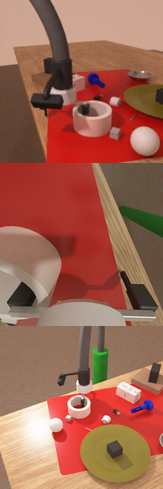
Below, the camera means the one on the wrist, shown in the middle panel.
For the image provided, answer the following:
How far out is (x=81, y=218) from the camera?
0.092 m

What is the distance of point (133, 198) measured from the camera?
866mm

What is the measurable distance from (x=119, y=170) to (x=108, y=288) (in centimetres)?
100.5

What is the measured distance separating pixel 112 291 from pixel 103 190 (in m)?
0.157

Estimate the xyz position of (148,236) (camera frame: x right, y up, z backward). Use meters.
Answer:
(0.842, 0.101, -1.059)

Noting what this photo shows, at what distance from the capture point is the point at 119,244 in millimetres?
106

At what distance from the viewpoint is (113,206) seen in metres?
0.086

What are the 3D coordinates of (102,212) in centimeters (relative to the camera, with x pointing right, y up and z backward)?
(2.1, 3.2, -8.8)

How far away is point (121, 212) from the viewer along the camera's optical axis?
0.830 meters

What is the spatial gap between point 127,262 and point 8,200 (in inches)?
6.08

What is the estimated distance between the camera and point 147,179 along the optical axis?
782 mm

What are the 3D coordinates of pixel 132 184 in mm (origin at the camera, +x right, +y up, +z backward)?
(491, 569, -809)

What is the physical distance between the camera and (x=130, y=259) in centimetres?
11.7

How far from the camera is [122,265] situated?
0.404ft

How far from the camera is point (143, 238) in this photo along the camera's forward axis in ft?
3.520

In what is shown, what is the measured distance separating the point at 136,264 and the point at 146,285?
0.055 metres
